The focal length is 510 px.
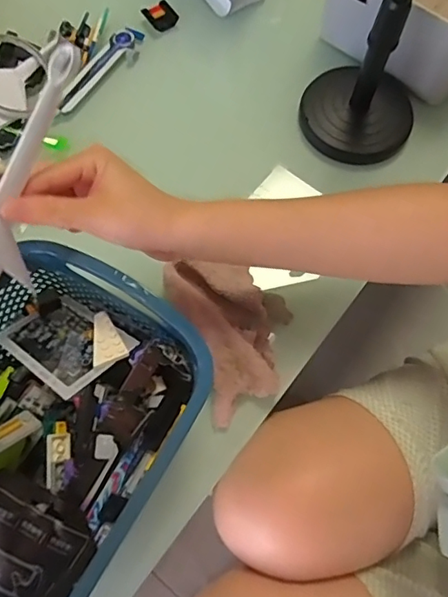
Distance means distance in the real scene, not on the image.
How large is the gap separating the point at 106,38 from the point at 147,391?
0.40 m

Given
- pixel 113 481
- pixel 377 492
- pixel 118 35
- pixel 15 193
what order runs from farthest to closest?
pixel 118 35
pixel 377 492
pixel 113 481
pixel 15 193

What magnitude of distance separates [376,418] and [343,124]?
27.4 cm

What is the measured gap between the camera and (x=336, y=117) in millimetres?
488

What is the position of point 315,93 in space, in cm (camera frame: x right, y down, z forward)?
(9.3, -20.6, 49.9)

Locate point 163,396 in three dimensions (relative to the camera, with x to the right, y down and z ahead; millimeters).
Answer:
(-40, 65, 353)

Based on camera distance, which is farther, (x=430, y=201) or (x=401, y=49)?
(x=401, y=49)

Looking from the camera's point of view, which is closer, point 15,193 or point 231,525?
point 15,193

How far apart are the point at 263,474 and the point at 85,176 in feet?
0.81

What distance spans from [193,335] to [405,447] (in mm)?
196

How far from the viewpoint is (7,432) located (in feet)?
1.03

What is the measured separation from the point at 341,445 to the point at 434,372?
0.14 m

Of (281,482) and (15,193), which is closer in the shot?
(15,193)

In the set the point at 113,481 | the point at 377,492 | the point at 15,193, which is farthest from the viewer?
the point at 377,492

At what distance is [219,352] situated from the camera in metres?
0.41

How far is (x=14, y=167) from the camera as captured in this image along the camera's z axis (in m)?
0.30

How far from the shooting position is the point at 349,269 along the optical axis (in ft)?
1.20

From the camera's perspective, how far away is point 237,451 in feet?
1.38

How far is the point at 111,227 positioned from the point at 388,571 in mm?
336

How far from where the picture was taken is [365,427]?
1.336ft

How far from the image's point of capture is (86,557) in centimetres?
31.6

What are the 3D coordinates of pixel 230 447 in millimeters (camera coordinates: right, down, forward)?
(6, 118, 421)

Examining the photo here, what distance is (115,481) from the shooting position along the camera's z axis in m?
0.33
